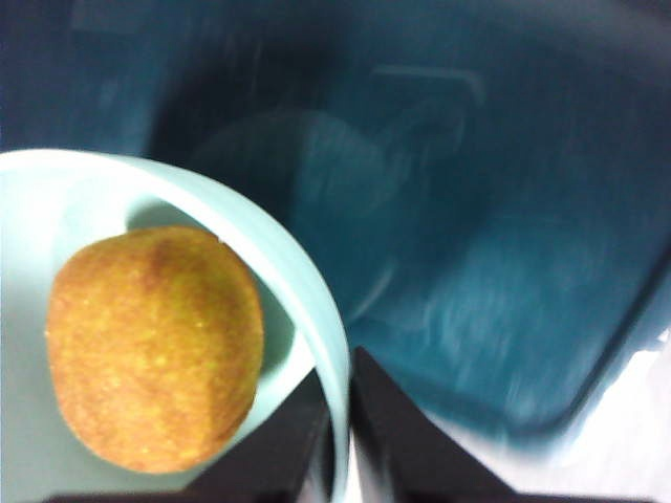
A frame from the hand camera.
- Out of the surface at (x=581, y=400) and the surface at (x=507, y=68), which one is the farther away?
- the surface at (x=581, y=400)
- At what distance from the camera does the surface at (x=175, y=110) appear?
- 16.8 centimetres
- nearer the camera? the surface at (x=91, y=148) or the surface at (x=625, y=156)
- the surface at (x=625, y=156)
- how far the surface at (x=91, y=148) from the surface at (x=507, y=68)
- 14.9 centimetres
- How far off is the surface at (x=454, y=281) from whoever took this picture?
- 17.0 centimetres
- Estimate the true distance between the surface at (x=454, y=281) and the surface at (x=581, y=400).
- 6.5 centimetres
